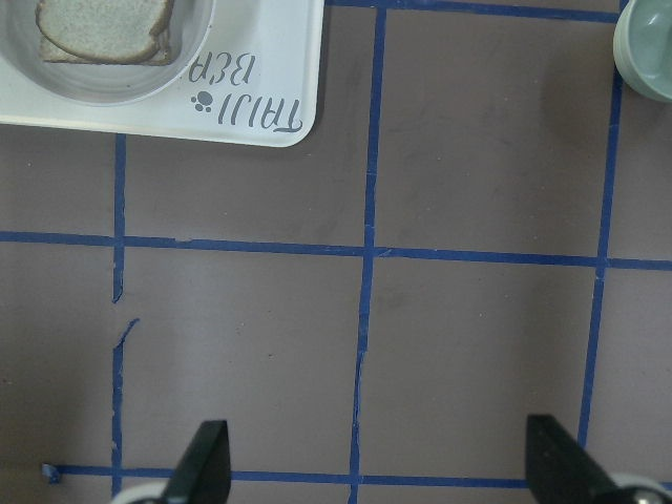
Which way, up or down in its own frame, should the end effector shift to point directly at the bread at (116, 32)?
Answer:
up
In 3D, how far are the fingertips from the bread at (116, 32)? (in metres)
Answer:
0.411 metres
